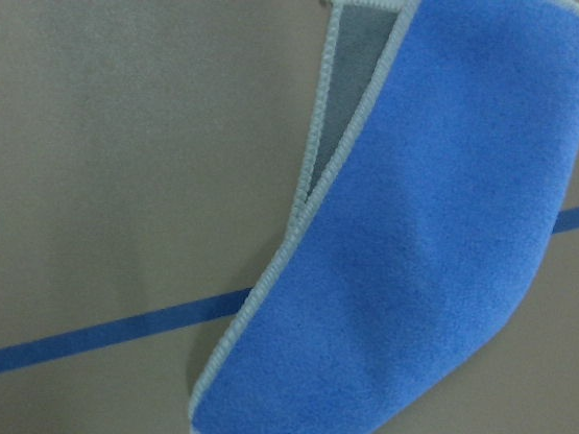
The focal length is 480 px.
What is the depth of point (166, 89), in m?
0.215
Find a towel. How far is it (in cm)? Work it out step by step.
Location: (448, 124)
Endpoints: (293, 205), (527, 289)
Span in pixels = √((527 - 293)² + (289 - 205)²) = 249 px
Actual span ≈ 10.9 cm
Depth = focal length × actual span / span in pixels = 480 × 10.9 / 249 = 21.0 cm
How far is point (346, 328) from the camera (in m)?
0.205
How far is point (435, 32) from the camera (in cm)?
21.9
